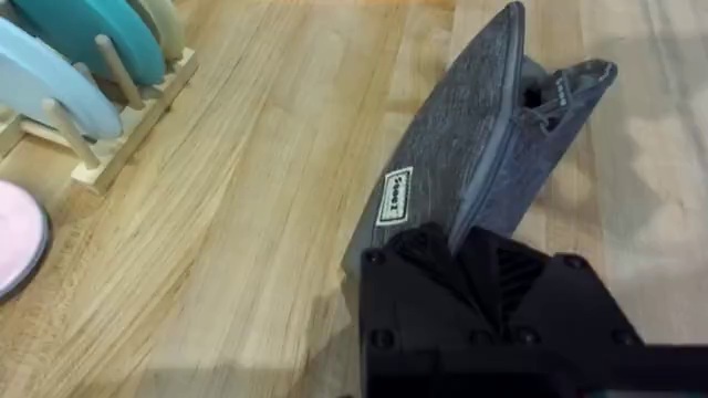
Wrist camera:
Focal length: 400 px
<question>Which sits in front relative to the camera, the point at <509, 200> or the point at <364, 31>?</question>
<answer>the point at <509, 200></answer>
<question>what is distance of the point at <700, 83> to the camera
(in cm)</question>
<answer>about 41.3 cm</answer>
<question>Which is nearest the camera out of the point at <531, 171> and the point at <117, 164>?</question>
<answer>the point at <531, 171></answer>
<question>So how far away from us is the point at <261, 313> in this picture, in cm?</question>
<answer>about 23.7 cm</answer>
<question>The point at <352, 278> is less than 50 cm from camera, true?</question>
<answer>yes</answer>
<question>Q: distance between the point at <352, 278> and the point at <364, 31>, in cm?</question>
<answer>about 23.3 cm</answer>
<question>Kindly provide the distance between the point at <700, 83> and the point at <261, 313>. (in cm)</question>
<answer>about 48.5 cm</answer>
